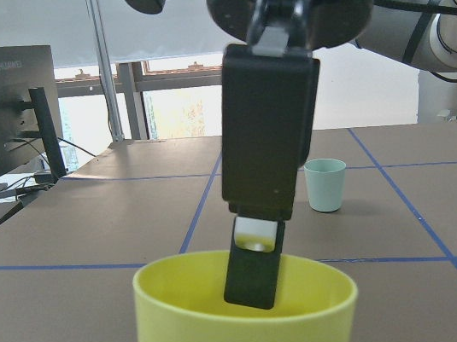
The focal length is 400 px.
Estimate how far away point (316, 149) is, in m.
1.119
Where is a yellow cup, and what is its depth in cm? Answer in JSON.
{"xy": [189, 329], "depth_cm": 12.7}
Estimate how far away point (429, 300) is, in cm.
48.8
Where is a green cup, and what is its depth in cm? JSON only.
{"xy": [324, 172], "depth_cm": 71.0}
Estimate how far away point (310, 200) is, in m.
0.756
